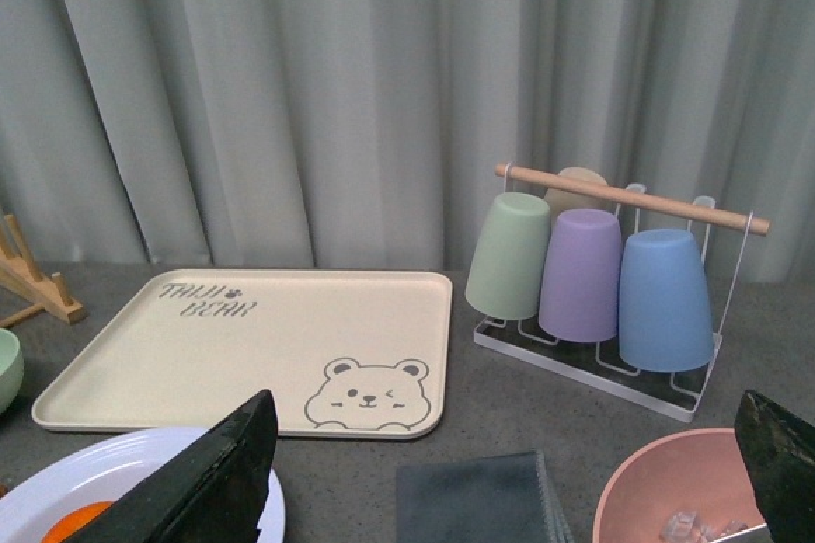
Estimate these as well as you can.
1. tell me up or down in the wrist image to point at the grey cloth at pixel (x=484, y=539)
down
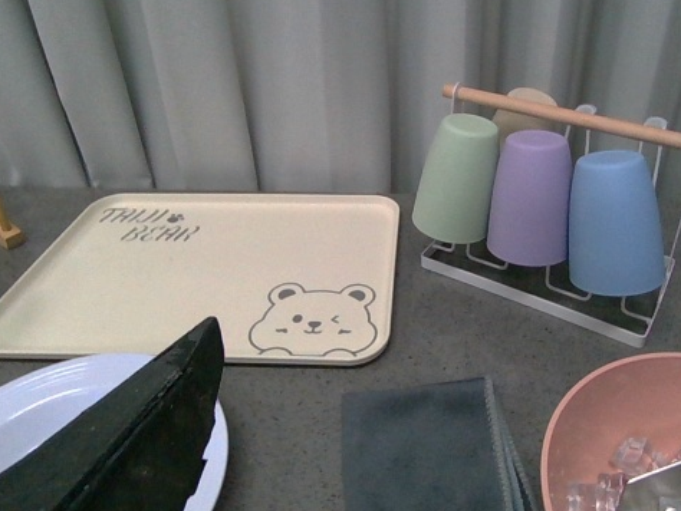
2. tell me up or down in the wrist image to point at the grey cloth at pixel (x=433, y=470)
down
